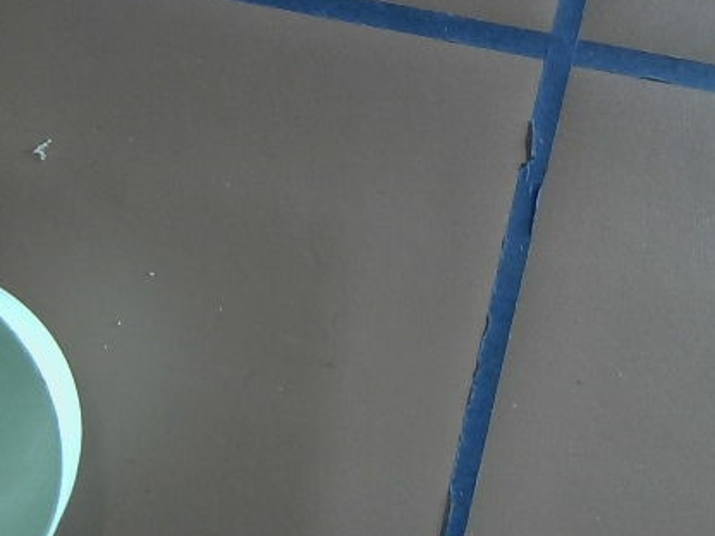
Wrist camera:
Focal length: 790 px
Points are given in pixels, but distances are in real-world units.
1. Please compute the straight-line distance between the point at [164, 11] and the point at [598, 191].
roughly 183 mm
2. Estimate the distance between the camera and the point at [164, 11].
roughly 307 mm
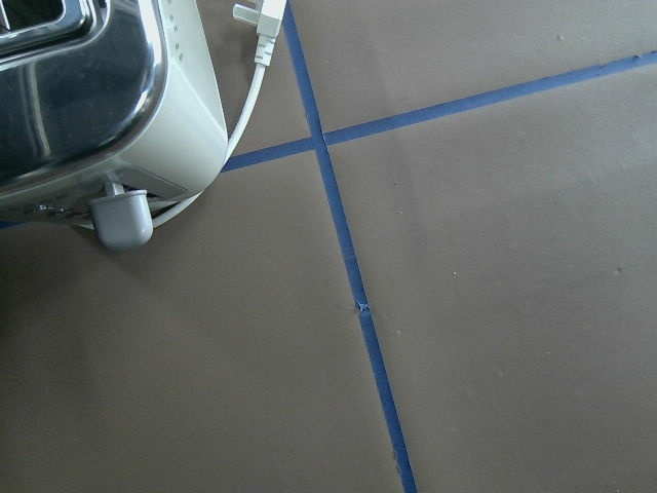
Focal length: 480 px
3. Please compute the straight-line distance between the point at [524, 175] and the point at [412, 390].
roughly 190 mm
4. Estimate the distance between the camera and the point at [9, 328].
roughly 357 mm
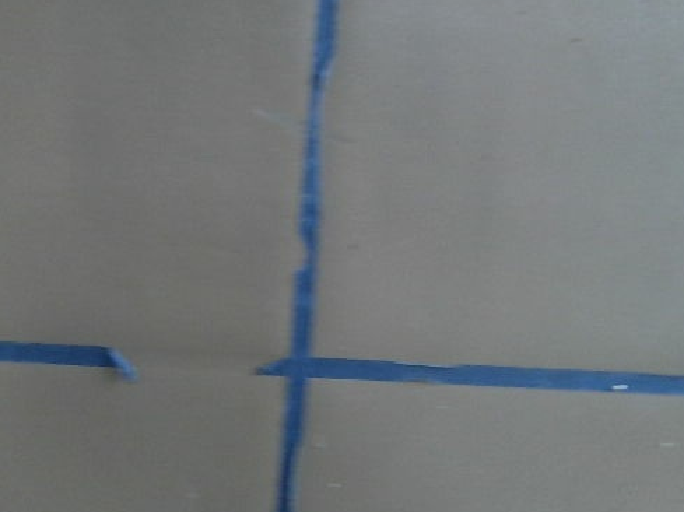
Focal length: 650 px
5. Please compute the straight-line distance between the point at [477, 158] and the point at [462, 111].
roughly 23 mm
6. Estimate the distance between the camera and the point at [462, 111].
roughly 300 mm
